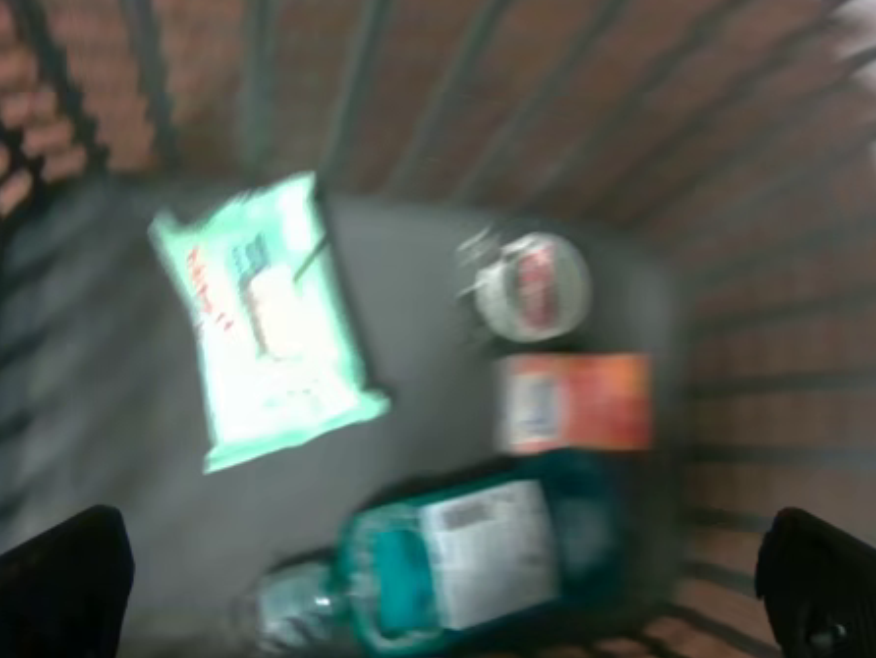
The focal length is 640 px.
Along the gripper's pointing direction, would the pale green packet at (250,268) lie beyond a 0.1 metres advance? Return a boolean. true
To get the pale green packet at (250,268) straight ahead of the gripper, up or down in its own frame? down
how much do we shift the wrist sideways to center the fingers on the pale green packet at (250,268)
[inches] left by 4.0 inches
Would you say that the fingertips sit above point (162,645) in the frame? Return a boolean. true
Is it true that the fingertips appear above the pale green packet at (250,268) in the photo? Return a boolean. false
